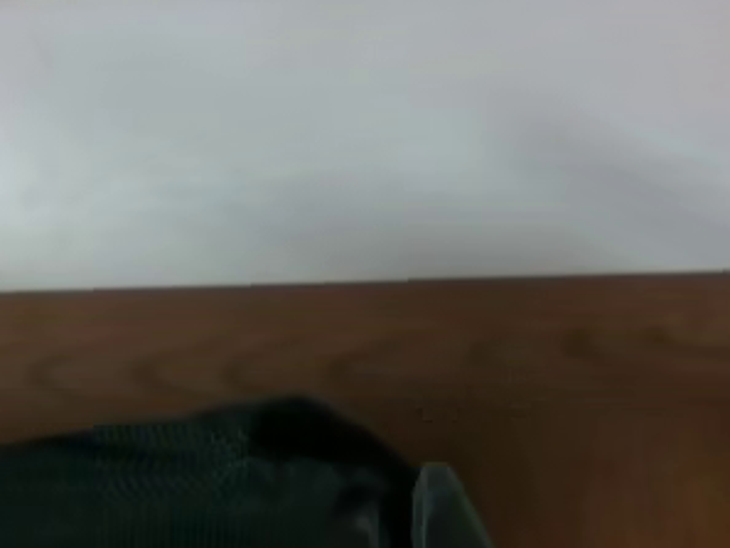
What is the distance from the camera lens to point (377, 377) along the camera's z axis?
2.525 feet

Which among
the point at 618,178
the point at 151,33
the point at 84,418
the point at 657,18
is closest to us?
the point at 657,18

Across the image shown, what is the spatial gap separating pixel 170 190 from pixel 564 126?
14.54 inches

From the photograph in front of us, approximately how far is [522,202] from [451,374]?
6.92 inches

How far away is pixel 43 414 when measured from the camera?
801 millimetres

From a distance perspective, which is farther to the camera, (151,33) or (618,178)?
(618,178)

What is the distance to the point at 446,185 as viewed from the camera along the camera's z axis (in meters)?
0.73

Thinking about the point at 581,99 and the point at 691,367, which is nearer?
the point at 581,99

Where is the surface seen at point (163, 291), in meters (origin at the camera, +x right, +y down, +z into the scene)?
(-0.218, 0.018, 0.881)

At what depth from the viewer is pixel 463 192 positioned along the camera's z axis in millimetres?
734

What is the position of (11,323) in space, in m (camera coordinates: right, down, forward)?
(-0.382, 0.052, 0.885)

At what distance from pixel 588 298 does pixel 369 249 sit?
0.23 meters

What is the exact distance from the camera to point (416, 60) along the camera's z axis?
0.63 meters

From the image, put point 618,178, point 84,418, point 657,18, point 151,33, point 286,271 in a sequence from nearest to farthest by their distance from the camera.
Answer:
point 657,18, point 151,33, point 618,178, point 84,418, point 286,271

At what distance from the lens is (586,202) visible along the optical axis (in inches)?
28.82

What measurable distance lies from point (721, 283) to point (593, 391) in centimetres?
18.4

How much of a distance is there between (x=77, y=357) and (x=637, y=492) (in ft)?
1.84

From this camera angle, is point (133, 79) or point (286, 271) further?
point (286, 271)

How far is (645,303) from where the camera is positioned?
77.8cm

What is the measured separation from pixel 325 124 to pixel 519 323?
27.6cm

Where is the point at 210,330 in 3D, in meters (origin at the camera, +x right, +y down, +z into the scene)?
(-0.159, 0.057, 0.839)

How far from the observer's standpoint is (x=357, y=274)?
0.84 m

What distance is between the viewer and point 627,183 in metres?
0.71
